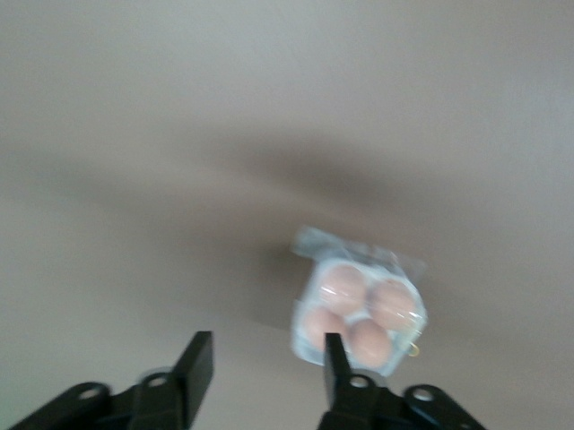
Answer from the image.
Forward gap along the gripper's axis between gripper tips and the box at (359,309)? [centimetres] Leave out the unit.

14.9

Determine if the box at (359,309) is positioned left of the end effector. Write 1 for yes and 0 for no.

0

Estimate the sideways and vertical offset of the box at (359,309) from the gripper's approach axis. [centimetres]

right: 7.3, down: 3.3

